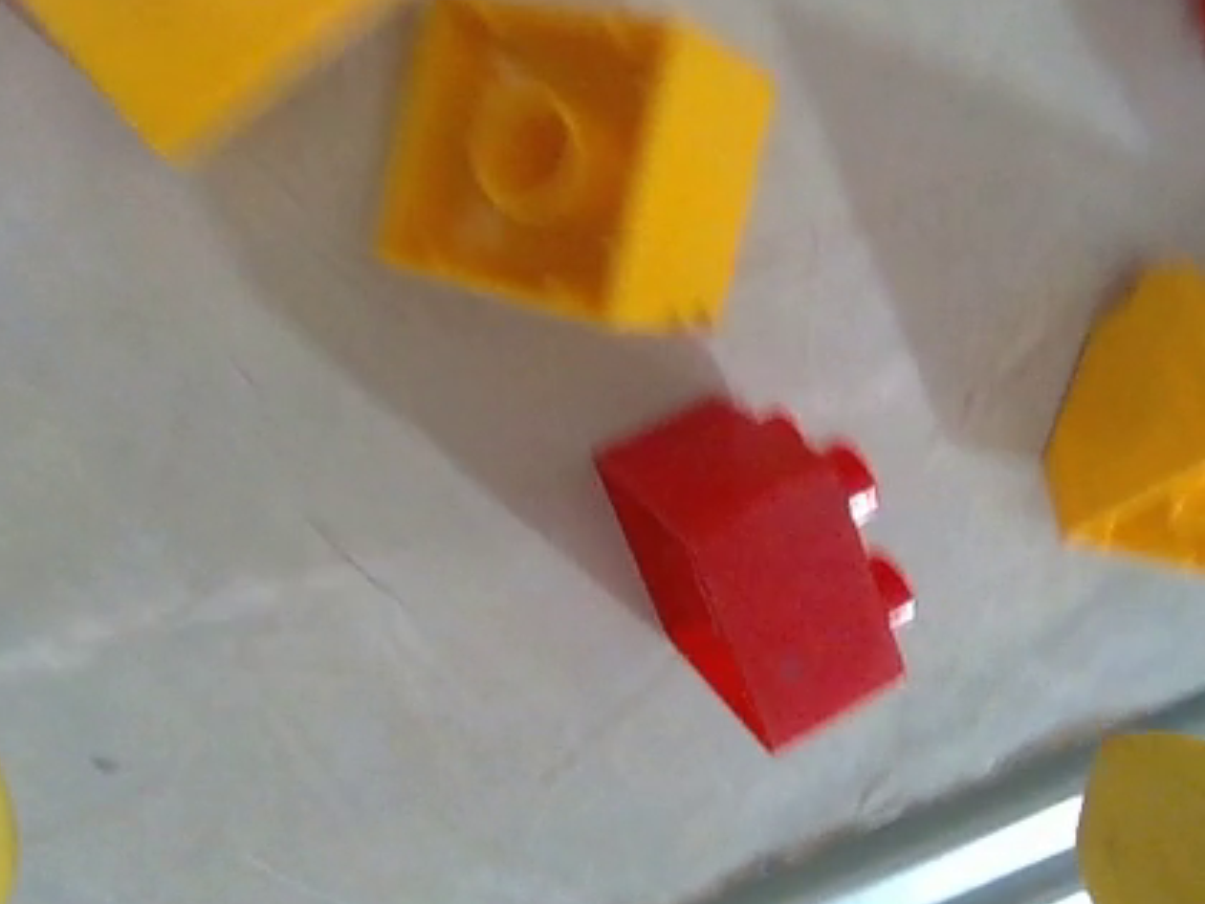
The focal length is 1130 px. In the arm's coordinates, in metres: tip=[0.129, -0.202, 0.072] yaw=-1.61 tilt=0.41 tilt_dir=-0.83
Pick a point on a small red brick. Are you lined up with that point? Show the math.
Small red brick: at (761, 566)
Spot straight below the gripper: (410, 572)
Error right in the picture ≈ 0.034 m
Error up in the picture ≈ 0.008 m
Picture right, in the arm's axes = (cos(yaw), sin(yaw)) = (cos(-1.61), sin(-1.61)) = (-0.039, -0.999)
Picture up, in the arm's axes = (-sin(yaw), cos(yaw)) = (0.999, -0.039)
Move = error right · picture right + error up · picture up = 0.034 · (-0.039, -0.999) + 0.008 · (0.999, -0.039) = (0.007, -0.034) m
New position = tip + move = (0.129, -0.202) + (0.007, -0.034) = (0.136, -0.236) m
Length of the move = √(0.007² + (-0.034)²) = 0.035 m
Lined up (within 0.02 m)? 0.035 ≥ 0.02, so no
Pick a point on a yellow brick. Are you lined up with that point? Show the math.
Yellow brick: at (569, 162)
Spot straight below the gripper: (410, 572)
Error right in the picture ≈ 0.014 m
Error up in the picture ≈ 0.052 m
Picture right, in the arm's axes = (cos(yaw), sin(yaw)) = (cos(-1.61), sin(-1.61)) = (-0.039, -0.999)
Picture up, in the arm's axes = (-sin(yaw), cos(yaw)) = (0.999, -0.039)
Move = error right · picture right + error up · picture up = 0.014 · (-0.039, -0.999) + 0.052 · (0.999, -0.039) = (0.051, -0.016) m
New position = tip + move = (0.129, -0.202) + (0.051, -0.016) = (0.180, -0.218) m
Length of the move = √(0.051² + (-0.016)²) = 0.053 m
Lined up (within 0.02 m)? 0.053 ≥ 0.02, so no
